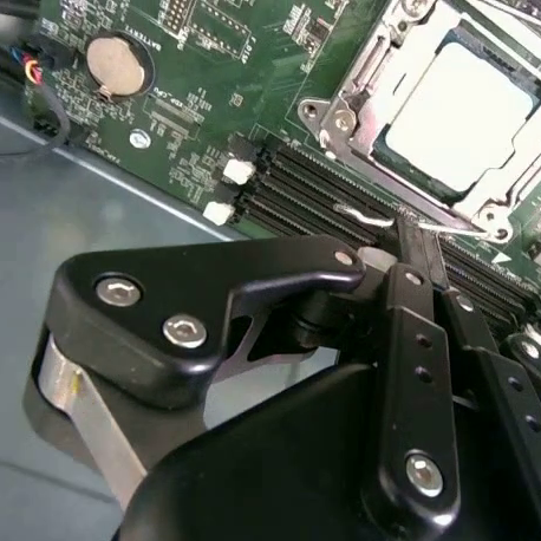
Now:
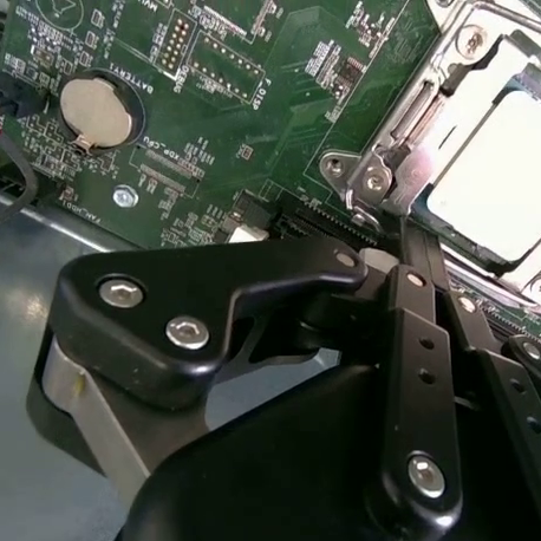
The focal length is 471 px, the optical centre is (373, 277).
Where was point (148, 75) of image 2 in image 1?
[156, 35]
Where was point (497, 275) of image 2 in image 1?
[450, 206]
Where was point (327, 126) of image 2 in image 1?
[303, 77]
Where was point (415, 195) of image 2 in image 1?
[375, 134]
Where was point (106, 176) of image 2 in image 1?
[124, 122]
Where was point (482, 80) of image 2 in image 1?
[424, 34]
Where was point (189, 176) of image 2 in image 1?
[191, 121]
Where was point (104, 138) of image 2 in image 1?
[122, 88]
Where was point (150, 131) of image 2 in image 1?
[159, 83]
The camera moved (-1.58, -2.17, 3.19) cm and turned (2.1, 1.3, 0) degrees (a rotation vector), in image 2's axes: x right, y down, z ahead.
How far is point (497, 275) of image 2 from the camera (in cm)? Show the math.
Same point in image 1: (450, 206)
Lens distortion: small
Without the rotation = (450, 206) rotated by (-2.1, -1.3, 0) degrees = (439, 224)
Disparity in x = 439 − 497 = -58 px
Pixels from centre = 439 − 373 = 66 px
Depth = (focal length × move right − pixels from centre × move ahead) / disparity = (471 × (-1.58) − 66 × 3.19) / (-58) = (-744.18 − 210.54) / (-58) = -954.72 / (-58) = 16.5 cm
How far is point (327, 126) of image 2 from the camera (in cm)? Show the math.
Same point in image 1: (303, 77)
Lens distortion: small
Without the rotation = (303, 77) rotated by (-2.1, -1.3, 0) degrees = (293, 96)
Disparity in x = 293 − 327 = -34 px
Pixels from centre = 293 − 373 = -80 px
Depth = (focal length × move right − pixels from centre × move ahead) / disparity = (471 × (-1.58) − (-80) × 3.19) / (-34) = (-744.18 − (-255.2)) / (-34) = -488.98 / (-34) = 14.4 cm
